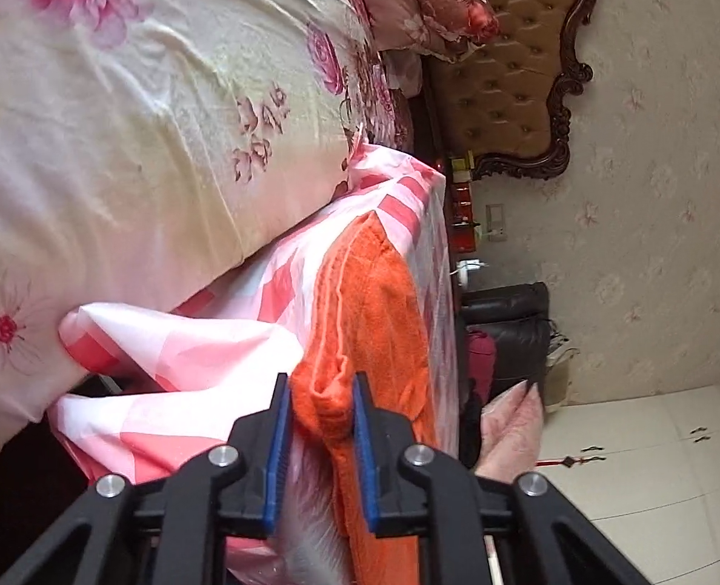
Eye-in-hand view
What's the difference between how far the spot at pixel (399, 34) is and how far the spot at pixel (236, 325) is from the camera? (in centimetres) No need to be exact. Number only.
69
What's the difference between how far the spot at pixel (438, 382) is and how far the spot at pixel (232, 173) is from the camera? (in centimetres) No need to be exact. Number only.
14
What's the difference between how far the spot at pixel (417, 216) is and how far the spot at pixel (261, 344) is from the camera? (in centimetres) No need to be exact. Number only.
20
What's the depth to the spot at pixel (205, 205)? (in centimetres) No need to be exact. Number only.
26
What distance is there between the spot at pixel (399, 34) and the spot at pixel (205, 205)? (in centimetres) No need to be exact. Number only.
91
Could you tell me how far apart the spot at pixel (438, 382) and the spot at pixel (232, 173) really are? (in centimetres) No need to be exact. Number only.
32
